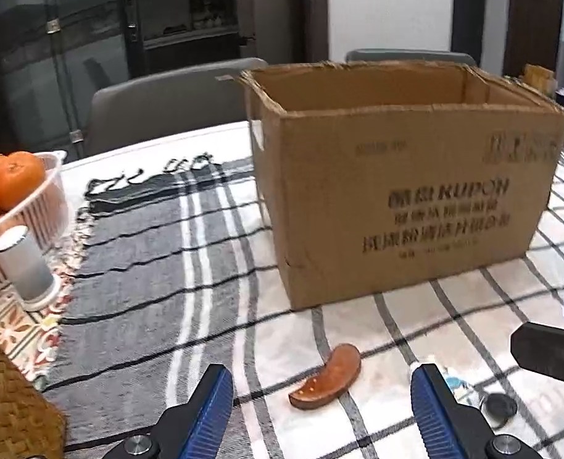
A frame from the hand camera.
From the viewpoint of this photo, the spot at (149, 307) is 296 millimeters away.
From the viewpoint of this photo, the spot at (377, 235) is 251 millimeters away.
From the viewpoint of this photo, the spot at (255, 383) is 229 millimeters away.
